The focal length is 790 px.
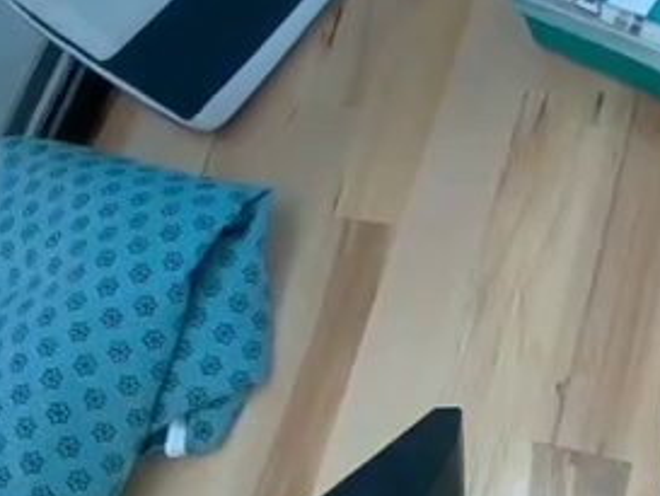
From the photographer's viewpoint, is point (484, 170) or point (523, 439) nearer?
point (523, 439)

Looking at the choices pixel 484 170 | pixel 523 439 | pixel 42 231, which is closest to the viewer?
pixel 523 439

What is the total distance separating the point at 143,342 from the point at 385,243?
116 millimetres

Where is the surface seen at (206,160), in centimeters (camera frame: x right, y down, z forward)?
(-6.4, -4.7, 45.9)

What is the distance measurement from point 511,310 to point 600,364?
47 mm

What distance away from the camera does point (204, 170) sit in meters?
0.457

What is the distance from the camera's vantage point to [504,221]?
1.142 ft

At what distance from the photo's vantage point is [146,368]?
0.364 metres

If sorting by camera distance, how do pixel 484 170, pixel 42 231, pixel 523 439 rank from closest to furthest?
pixel 523 439
pixel 484 170
pixel 42 231

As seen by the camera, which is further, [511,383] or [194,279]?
[194,279]

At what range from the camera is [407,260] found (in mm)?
366

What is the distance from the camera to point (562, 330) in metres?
0.313

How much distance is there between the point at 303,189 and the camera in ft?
1.364

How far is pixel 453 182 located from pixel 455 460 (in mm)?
292

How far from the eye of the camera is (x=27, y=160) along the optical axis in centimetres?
44.9

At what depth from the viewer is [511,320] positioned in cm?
32.7

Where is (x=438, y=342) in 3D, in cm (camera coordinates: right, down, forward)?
(4.8, 4.1, 34.0)

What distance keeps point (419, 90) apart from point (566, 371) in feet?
0.561

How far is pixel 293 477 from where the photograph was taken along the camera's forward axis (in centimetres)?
34.9

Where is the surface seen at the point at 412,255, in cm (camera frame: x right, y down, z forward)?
(3.9, 0.3, 36.6)

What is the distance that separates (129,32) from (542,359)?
22.6 centimetres

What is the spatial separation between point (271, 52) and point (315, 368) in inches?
7.01

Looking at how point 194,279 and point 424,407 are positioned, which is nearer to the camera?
point 424,407
